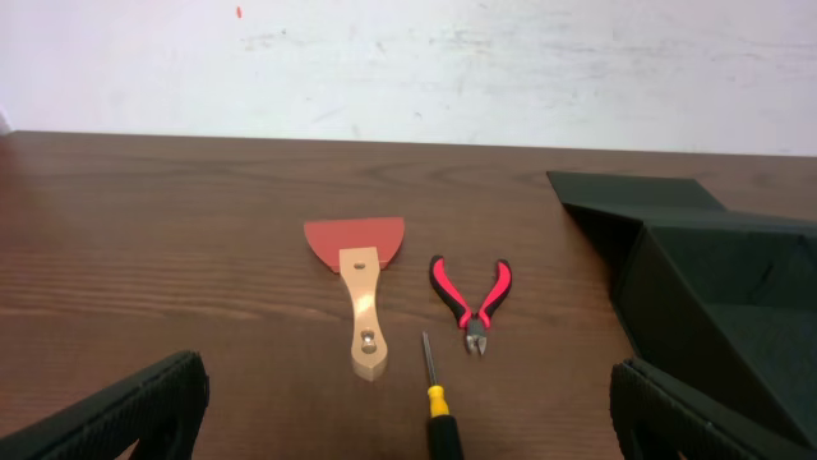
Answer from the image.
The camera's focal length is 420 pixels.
Input: how much do we shift the wrist sideways to center the fingers on the screwdriver
[centimetres]
Output: right 1.9 cm
Input: how much do we shift the wrist sideways to center the fingers on the wooden handle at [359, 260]
[1] right 4.6 cm
[2] left 4.6 cm
Output: 2
Input: Is the wooden handle still farther away than 10 cm along the line the tool tip is pointing?
[1] No
[2] Yes
Output: 2
Input: Looking down the gripper's axis, how far ahead of the tips is the screwdriver?
[1] 4.4 cm
[2] 9.2 cm
Output: 2
